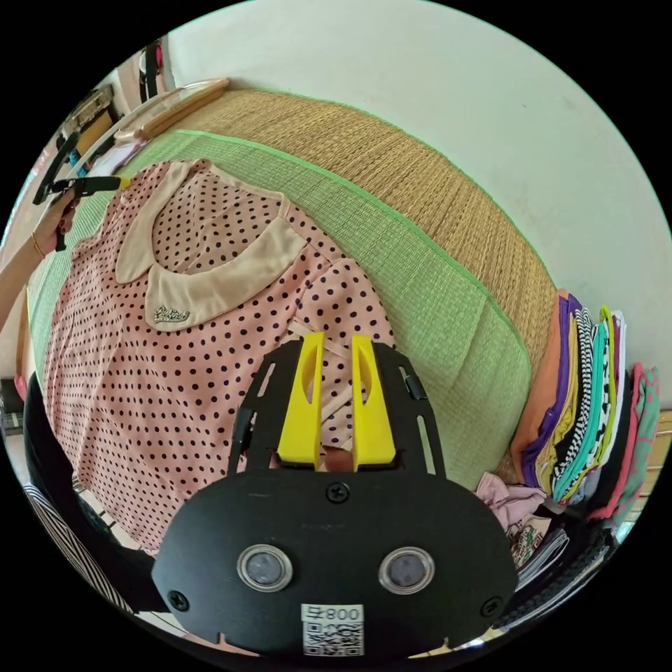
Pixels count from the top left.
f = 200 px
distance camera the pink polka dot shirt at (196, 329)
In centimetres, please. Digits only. 18.2
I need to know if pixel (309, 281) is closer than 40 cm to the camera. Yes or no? Yes
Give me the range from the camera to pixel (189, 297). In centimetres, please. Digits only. 17.9
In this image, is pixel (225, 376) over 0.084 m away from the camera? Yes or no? Yes
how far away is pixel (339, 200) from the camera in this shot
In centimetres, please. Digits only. 22.4
